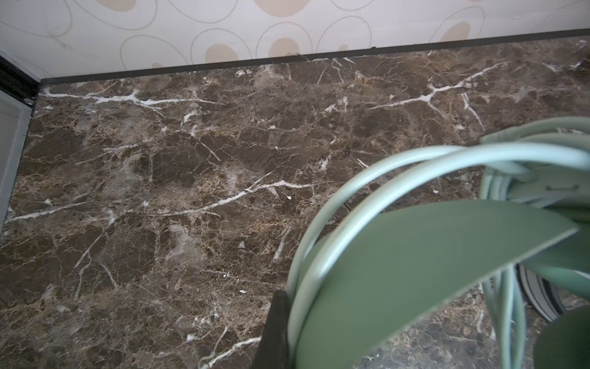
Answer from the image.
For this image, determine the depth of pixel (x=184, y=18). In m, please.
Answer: Estimated at 0.303 m.
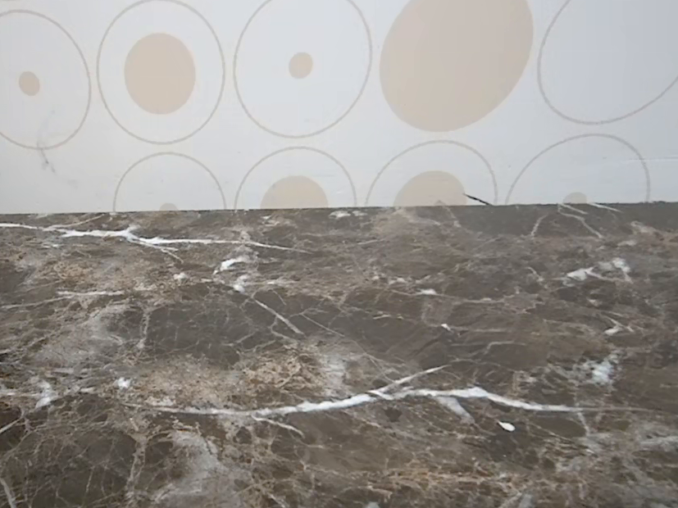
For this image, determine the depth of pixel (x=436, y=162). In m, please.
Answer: Estimated at 0.508 m.
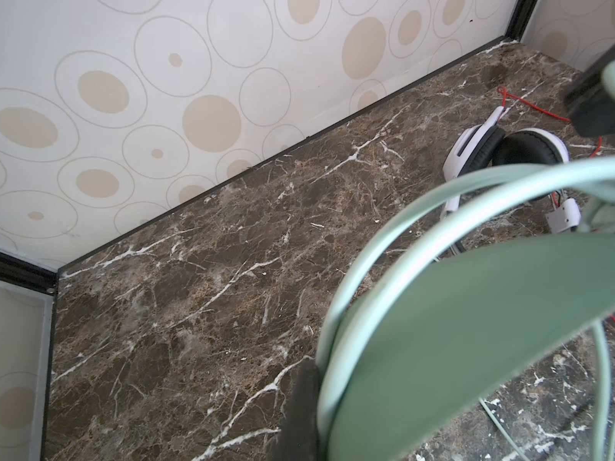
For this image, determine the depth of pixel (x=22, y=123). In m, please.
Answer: Estimated at 0.387 m.
